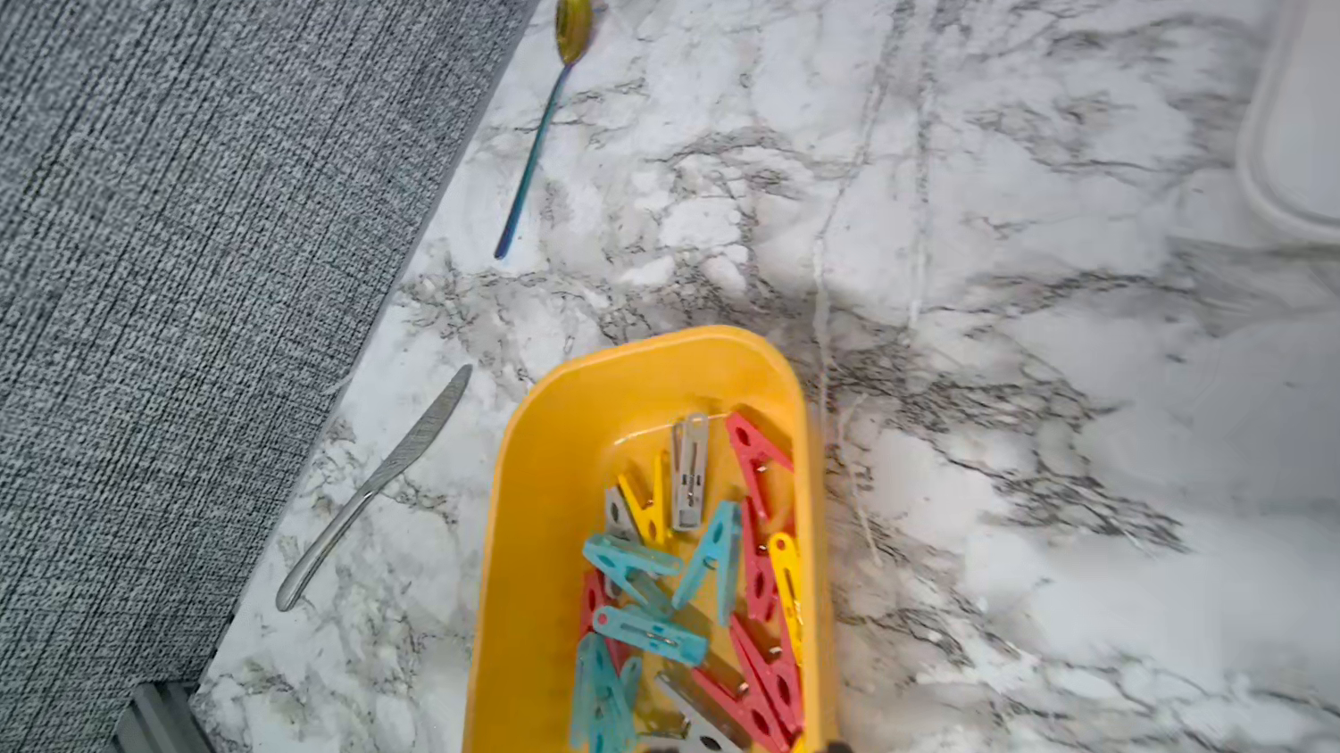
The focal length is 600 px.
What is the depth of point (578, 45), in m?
0.464
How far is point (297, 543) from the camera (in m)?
0.463
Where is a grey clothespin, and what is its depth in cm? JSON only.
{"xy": [690, 432], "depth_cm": 32.1}
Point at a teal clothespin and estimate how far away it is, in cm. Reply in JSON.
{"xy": [625, 625], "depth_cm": 29.6}
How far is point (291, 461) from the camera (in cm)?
55.4
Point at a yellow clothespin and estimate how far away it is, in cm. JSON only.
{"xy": [649, 514], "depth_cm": 31.7}
